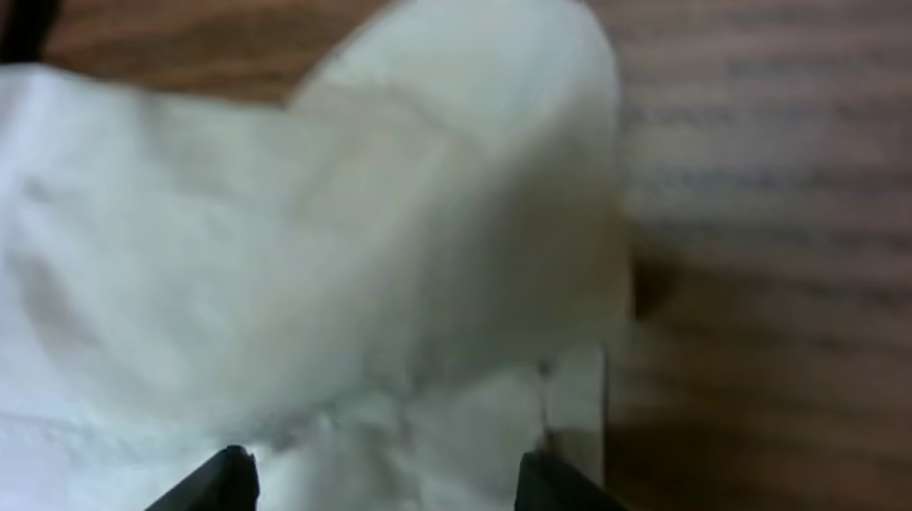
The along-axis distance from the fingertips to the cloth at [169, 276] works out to 5.0cm.
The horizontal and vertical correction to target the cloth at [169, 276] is 5.3cm left and 1.5cm up.
